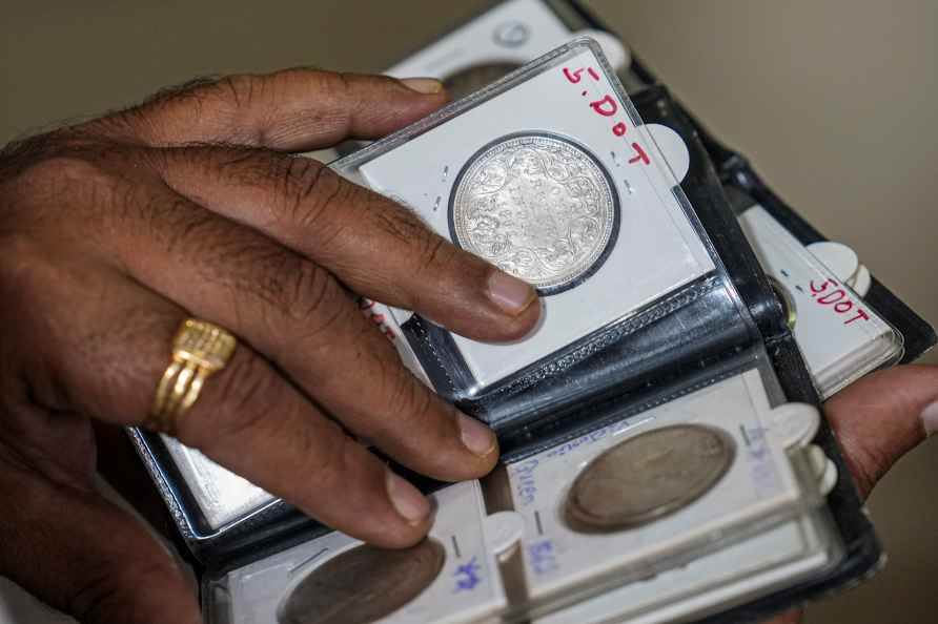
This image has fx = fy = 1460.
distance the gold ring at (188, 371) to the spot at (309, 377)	2.3 centimetres
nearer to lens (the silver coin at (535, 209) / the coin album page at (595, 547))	the coin album page
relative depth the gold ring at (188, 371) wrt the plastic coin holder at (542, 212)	-3.8 centimetres
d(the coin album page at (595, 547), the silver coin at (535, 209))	7.0 centimetres
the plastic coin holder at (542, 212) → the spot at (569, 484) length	5.3 centimetres
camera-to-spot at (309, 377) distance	24.8 centimetres
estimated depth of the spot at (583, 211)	26.8 centimetres
